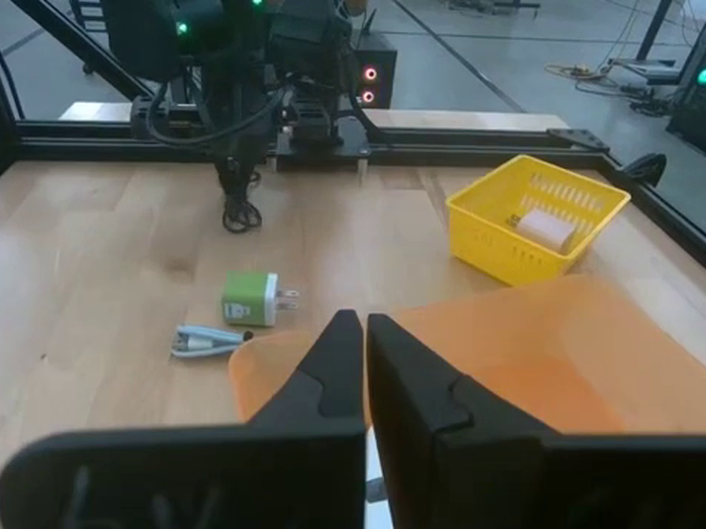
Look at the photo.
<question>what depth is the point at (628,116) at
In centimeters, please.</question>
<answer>331.1 cm</answer>
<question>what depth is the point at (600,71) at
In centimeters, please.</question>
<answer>371.8 cm</answer>
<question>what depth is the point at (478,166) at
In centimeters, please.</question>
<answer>59.8 cm</answer>
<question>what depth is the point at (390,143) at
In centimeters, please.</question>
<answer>59.9 cm</answer>
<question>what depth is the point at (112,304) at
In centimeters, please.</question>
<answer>35.9 cm</answer>
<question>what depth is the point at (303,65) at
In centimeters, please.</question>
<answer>49.3 cm</answer>
